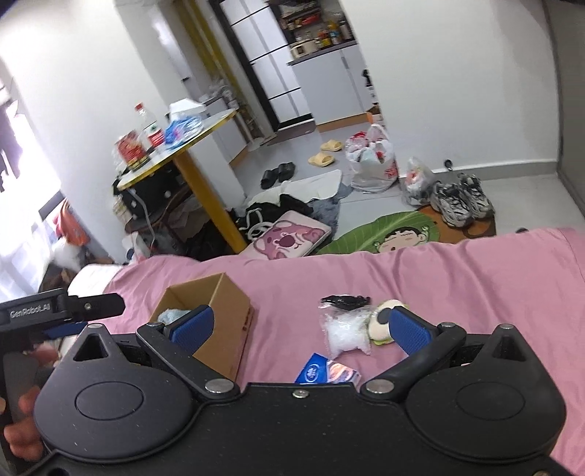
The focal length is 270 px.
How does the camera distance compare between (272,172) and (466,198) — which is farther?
(272,172)

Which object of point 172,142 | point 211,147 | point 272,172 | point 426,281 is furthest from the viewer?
point 272,172

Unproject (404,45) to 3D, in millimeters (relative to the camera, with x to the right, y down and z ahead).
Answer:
(436, -825, 864)

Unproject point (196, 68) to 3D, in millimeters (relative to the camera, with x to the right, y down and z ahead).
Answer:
(-1162, -1954, 2460)

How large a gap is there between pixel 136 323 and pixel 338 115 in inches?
90.62

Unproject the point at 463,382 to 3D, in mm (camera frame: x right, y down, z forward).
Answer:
(40, 34, 52)

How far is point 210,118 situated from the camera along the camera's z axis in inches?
37.85

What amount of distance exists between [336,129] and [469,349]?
2.523 m

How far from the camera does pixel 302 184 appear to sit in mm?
1737

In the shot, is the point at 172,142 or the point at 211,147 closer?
the point at 172,142

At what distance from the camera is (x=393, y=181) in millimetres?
1325

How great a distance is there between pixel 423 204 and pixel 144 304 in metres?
1.143

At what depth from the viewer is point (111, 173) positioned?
52.46 inches

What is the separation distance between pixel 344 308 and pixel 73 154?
1.768 metres

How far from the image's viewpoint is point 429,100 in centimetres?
99.6

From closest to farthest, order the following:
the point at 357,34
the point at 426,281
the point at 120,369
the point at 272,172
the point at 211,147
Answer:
the point at 120,369, the point at 426,281, the point at 357,34, the point at 211,147, the point at 272,172

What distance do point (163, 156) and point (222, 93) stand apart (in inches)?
87.84

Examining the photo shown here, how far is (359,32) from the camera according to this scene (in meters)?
0.896

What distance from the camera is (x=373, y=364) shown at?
307 mm

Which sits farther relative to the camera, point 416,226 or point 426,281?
point 416,226

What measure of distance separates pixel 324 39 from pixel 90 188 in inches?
89.49

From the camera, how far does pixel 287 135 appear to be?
2786 millimetres

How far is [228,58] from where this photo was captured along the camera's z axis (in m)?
2.509
